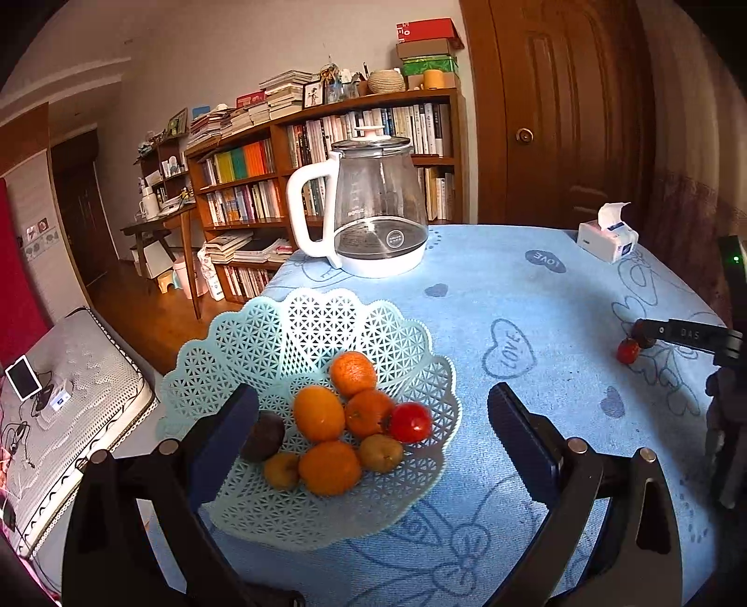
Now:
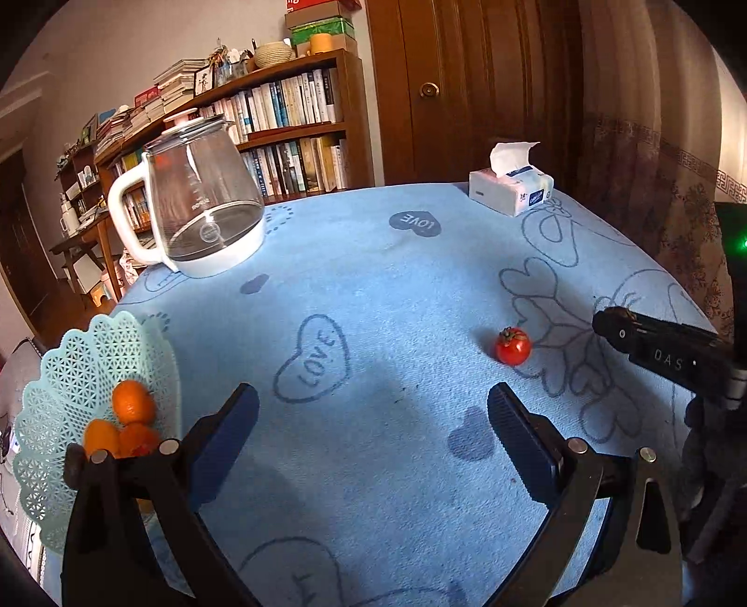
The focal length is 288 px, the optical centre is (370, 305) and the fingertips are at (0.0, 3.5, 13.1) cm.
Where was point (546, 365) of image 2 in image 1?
[645, 366]
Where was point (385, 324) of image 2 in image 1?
[549, 331]
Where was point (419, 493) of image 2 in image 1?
[591, 435]
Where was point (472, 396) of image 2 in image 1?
[609, 380]
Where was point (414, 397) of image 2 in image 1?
[577, 378]
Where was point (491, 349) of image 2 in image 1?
[615, 353]
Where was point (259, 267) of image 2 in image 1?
[432, 277]
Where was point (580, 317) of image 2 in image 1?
[661, 339]
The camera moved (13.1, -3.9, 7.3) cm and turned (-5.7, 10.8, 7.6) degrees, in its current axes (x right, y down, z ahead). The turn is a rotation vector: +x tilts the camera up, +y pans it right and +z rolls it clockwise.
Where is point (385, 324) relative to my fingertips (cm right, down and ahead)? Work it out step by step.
In image 1: (549, 331)
Lens distortion: too large to triangulate
Depth by eye ≈ 23.3 cm
Right of the camera = (x - centre x) × depth / focal length = (385 - 370) × 23.3 / 288 = 1.2 cm
Down from the camera = (y - centre y) × depth / focal length = (324 - 305) × 23.3 / 288 = 1.5 cm
Offset = (right, down, depth) - fingertips = (1.2, 1.5, 23.3) - (0.0, 3.5, 13.1) = (1.2, -2.0, 10.2) cm
Between the fingers? no
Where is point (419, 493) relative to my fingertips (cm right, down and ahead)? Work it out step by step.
In image 1: (591, 435)
Lens distortion: noticeable, but triangulation still works here
Corrected for the turn = (591, 435) rotated by (5.7, -10.8, -7.6) degrees = (520, 367)
Disparity in y = 367 - 493 = -126 px
Pixels from centre = 367 - 305 = 62 px
Depth = (focal length × move down - pixels from centre × move ahead) / disparity = (288 × (-3.9) - 62 × 7.3) / (-126) = (-1123.2 - 452.6) / (-126) = -1575.8 / (-126) = 12.5 cm
Right of the camera ≈ 2.5 cm
Down from the camera ≈ 9.8 cm
Offset = (right, down, depth) - fingertips = (2.5, 9.8, 12.5) - (0.0, 3.5, 13.1) = (2.5, 6.3, -0.6) cm
Between the fingers? no
